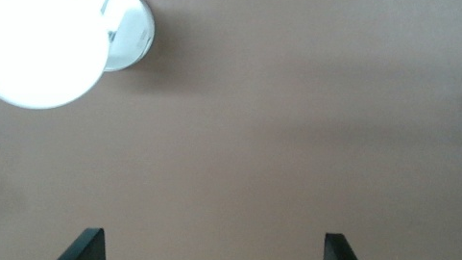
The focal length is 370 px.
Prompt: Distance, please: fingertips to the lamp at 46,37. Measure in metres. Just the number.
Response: 0.265

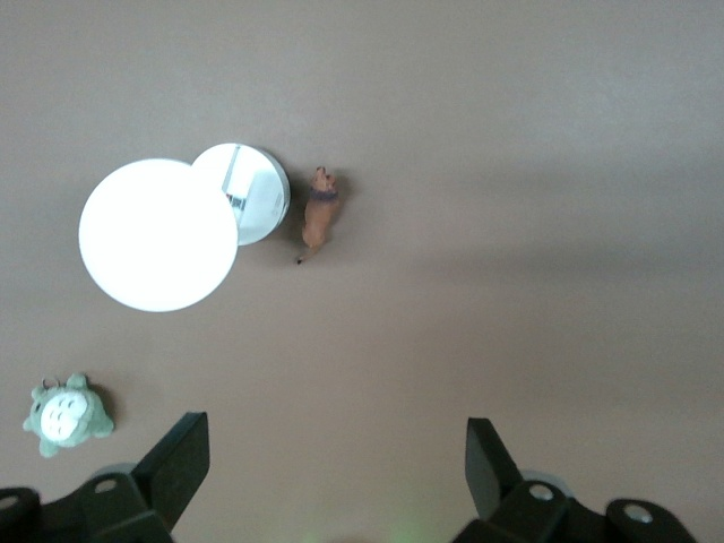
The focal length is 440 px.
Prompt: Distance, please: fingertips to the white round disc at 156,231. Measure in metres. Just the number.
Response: 0.244

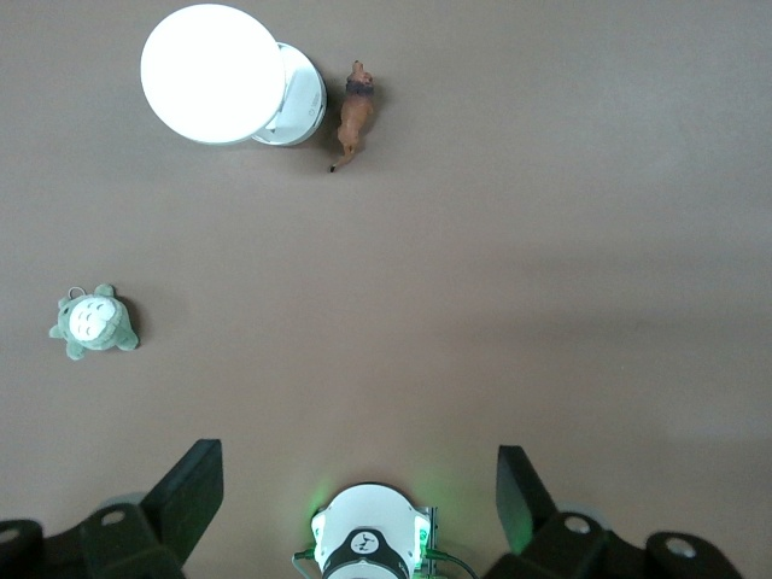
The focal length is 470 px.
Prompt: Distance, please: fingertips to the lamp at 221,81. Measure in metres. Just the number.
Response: 0.349

